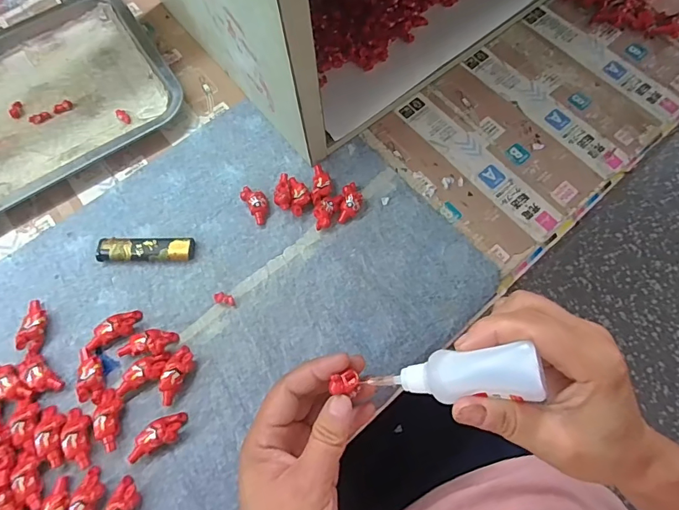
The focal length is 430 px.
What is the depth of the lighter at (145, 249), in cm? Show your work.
Endpoints: (96, 249), (195, 249)
Actual span ≈ 8.6 cm
Span in pixels = 195 − 96 = 99 px
Depth = focal length × actual span / span in pixels = 430 × 8.6 / 99 = 37.4 cm
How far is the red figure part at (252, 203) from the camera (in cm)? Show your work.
Endpoints: (243, 187), (265, 223)
Actual span ≈ 3.8 cm
Span in pixels = √((265 − 243)² + (223 − 187)²) = 42 px
Depth = focal length × actual span / span in pixels = 430 × 3.8 / 42 = 38.9 cm
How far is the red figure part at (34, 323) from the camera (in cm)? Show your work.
Endpoints: (38, 300), (21, 350)
Actual span ≈ 4.3 cm
Span in pixels = √((38 − 21)² + (350 − 300)²) = 53 px
Depth = focal length × actual span / span in pixels = 430 × 4.3 / 53 = 34.9 cm
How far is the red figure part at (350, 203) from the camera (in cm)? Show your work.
Endpoints: (352, 182), (347, 222)
Actual span ≈ 3.7 cm
Span in pixels = √((352 − 347)² + (222 − 182)²) = 40 px
Depth = focal length × actual span / span in pixels = 430 × 3.7 / 40 = 39.8 cm
